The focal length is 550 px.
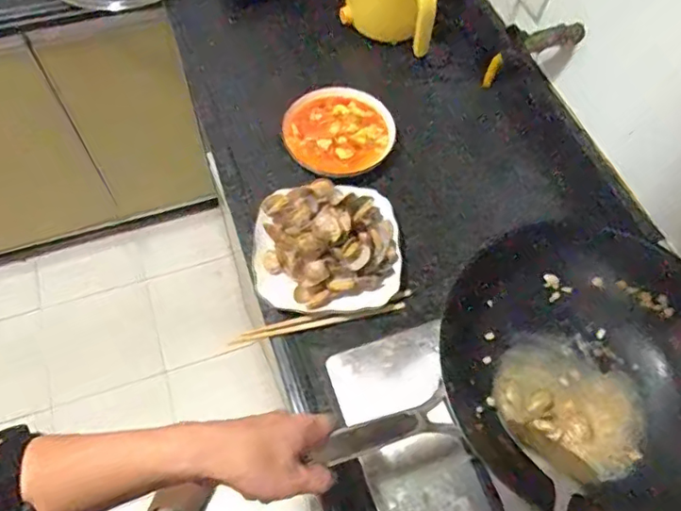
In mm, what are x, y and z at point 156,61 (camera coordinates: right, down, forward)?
(-409, -430, 1222)

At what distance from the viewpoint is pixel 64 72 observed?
1.185 metres

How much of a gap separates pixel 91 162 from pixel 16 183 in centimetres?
18.6

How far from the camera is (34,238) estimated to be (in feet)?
4.970

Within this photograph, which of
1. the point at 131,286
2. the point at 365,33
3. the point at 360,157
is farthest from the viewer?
the point at 131,286

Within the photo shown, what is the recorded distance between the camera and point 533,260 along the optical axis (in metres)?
0.686

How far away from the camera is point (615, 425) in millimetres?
618

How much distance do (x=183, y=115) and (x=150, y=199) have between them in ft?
0.963

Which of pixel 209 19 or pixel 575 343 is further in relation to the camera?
pixel 209 19

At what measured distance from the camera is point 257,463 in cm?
42.9

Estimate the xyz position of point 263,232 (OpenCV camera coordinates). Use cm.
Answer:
(-10.5, -3.2, 75.3)

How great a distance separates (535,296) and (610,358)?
4.36 inches

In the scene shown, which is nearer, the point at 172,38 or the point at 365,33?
the point at 365,33

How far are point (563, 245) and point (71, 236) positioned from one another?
4.420 feet

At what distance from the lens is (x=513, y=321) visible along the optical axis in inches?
26.29

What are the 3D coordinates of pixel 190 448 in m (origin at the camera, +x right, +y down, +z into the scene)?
(-0.113, 0.145, 0.414)

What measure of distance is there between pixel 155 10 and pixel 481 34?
0.633 meters

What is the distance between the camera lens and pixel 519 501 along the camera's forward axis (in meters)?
0.629

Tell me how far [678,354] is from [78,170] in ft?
4.571

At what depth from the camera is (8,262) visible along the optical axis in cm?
154.3

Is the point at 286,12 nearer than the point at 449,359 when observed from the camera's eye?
No

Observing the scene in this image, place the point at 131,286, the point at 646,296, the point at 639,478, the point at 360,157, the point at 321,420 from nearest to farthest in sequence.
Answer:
the point at 321,420, the point at 639,478, the point at 646,296, the point at 360,157, the point at 131,286

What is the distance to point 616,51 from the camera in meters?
1.176
